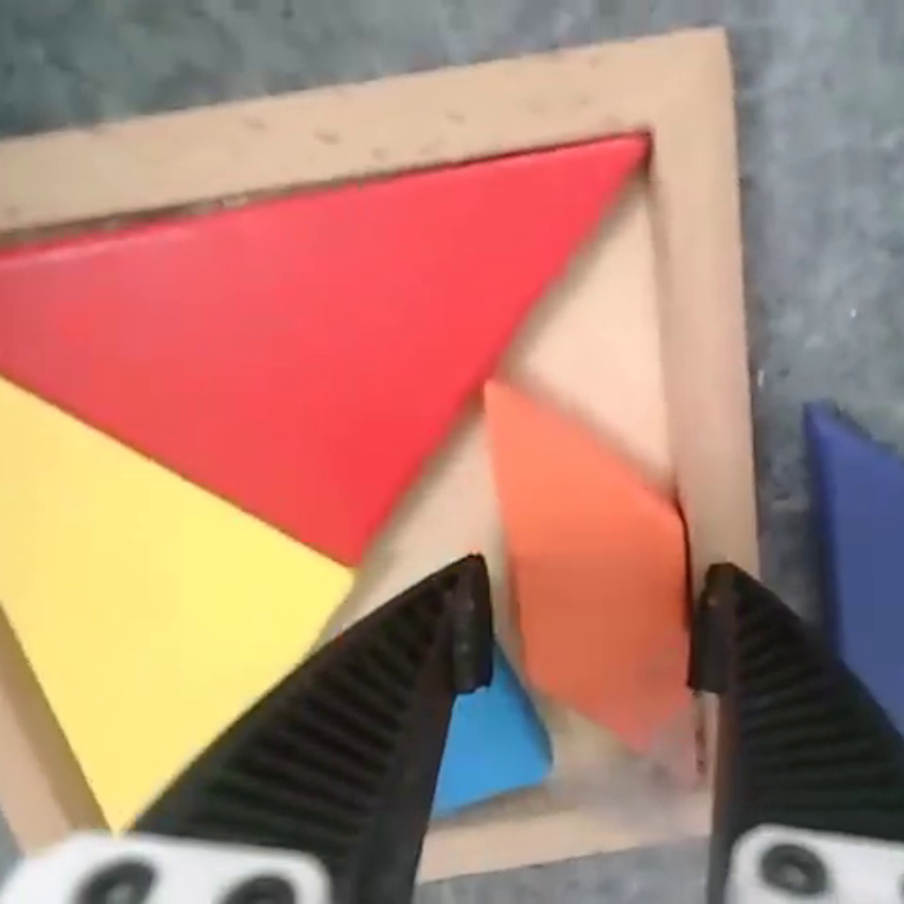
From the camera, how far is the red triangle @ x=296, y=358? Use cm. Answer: 11.9 centimeters
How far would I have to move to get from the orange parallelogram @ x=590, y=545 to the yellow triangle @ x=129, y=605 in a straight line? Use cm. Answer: 7.3 centimeters
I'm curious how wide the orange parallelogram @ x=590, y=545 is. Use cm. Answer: 2.8 centimeters
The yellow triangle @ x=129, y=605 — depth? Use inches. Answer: 5.3 inches
